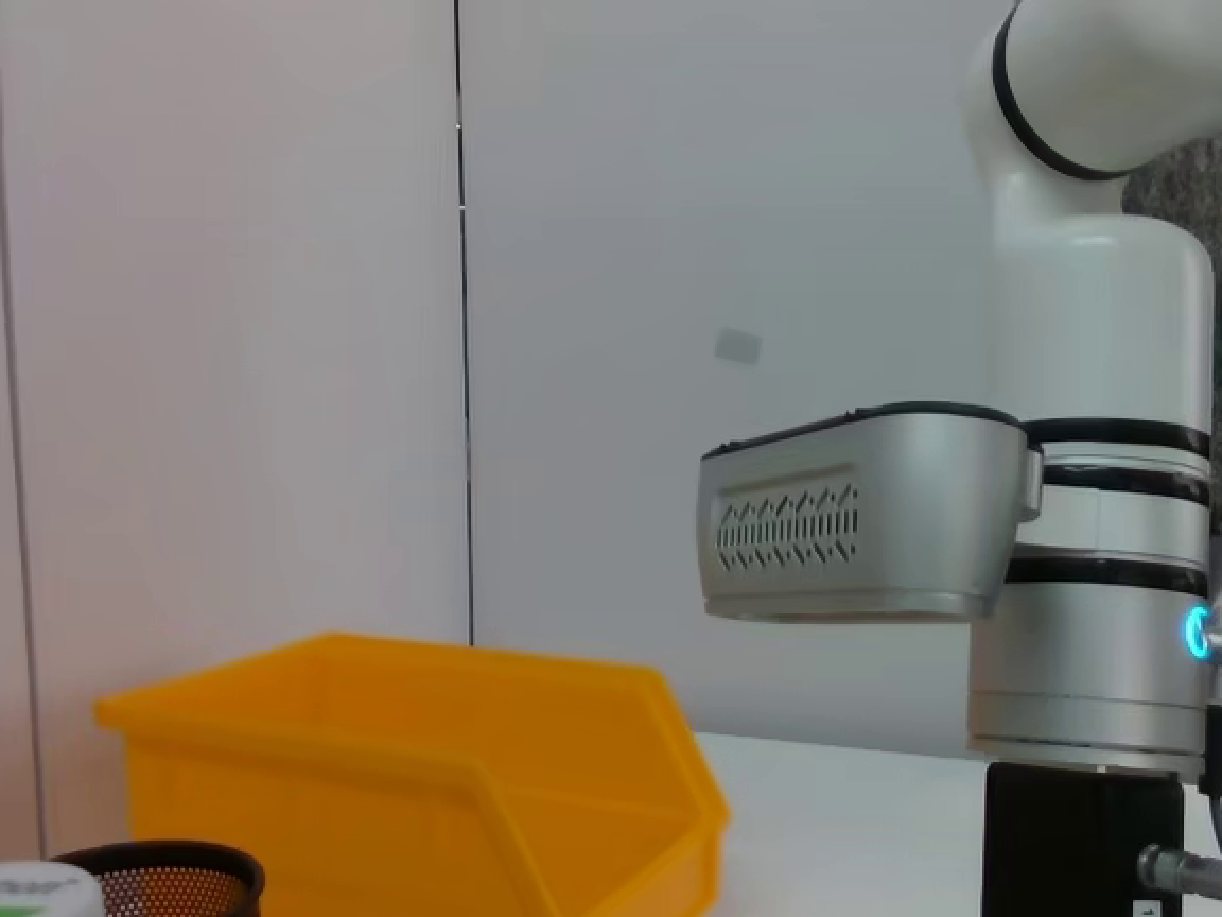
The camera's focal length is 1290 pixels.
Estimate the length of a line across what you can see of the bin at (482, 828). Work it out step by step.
Real span ≈ 23.7 cm
Opposite edges: (132, 826), (724, 826)
Apparent span = 724 - 132 = 592 px
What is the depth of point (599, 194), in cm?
89.1
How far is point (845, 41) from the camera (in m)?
0.835
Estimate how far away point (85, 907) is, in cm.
19.3
